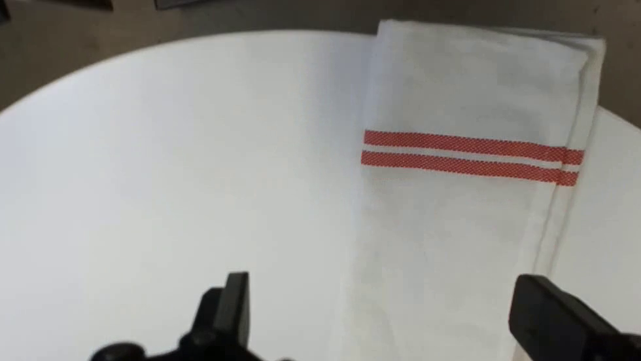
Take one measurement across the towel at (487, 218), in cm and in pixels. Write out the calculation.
Real size ≈ 14.2 cm
Edges: (360, 204), (561, 227)
Apparent size = √((561 - 360)² + (227 - 204)²) = 202 px
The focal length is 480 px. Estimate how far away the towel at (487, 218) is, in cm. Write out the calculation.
Distance from the camera = focal length · real size / apparent size = 480 · 14.2 / 202 = 33.7 cm
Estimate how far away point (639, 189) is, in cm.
32.2
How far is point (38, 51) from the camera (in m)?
1.10
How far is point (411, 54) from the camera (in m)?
0.31
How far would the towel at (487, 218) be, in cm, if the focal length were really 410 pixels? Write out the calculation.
Distance from the camera = focal length · real size / apparent size = 410 · 14.2 / 202 = 28.8 cm
